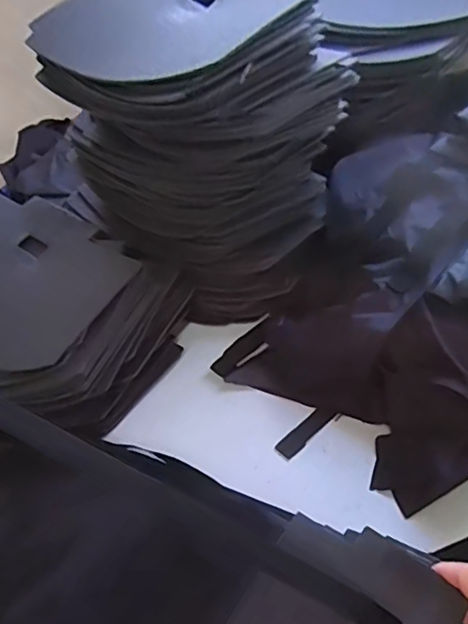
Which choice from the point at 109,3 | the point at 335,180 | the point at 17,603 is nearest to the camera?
the point at 17,603

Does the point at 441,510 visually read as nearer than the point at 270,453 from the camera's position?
Yes

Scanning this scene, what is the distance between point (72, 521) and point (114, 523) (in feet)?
0.13

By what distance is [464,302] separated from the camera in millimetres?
532

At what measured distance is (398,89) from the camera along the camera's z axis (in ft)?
2.14

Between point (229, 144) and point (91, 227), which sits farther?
point (91, 227)

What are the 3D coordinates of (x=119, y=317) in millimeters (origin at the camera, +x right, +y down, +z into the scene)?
(-106, 8, 548)

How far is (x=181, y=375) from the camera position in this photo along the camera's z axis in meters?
0.64

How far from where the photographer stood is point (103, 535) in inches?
20.35

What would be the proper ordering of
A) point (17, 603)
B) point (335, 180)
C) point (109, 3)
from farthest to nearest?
point (335, 180) → point (109, 3) → point (17, 603)

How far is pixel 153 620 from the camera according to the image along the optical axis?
47.2 cm

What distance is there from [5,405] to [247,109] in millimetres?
343

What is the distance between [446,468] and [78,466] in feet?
1.13

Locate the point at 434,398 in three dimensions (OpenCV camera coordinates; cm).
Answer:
(19.4, 8.4, 53.7)

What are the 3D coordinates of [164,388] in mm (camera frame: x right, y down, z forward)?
(-76, 86, 635)

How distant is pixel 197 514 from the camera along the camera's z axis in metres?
0.51

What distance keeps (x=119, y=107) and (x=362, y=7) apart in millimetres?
353

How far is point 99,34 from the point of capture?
1.829ft

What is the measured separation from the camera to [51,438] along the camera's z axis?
54.3cm

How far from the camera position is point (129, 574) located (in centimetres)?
49.7

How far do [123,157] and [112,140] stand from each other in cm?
1.8

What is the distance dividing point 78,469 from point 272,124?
1.191 ft

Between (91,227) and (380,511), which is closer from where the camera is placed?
(380,511)
